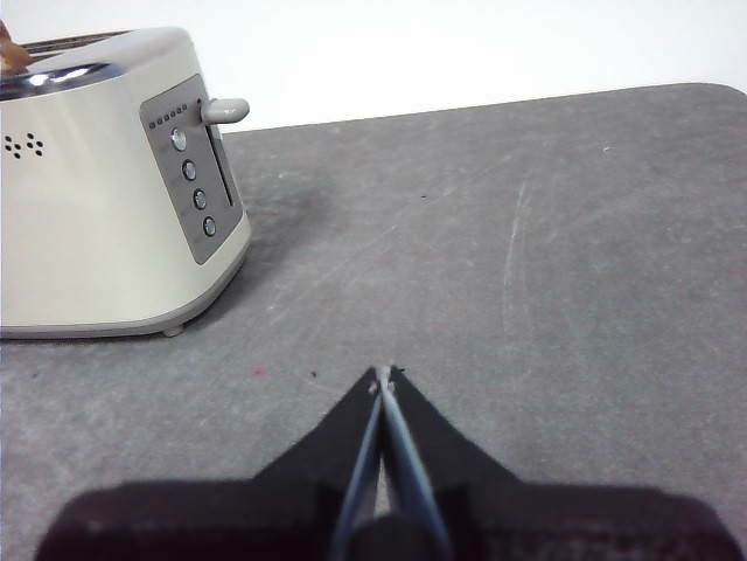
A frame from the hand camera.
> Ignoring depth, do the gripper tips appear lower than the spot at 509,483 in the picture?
no
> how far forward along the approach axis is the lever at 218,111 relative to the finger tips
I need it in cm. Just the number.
26.6
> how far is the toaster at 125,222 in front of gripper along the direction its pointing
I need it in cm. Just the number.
20.4
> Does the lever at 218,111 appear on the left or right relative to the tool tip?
left
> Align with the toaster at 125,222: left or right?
left
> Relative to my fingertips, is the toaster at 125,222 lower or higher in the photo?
higher
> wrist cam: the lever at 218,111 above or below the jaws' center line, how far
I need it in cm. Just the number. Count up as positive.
4.8
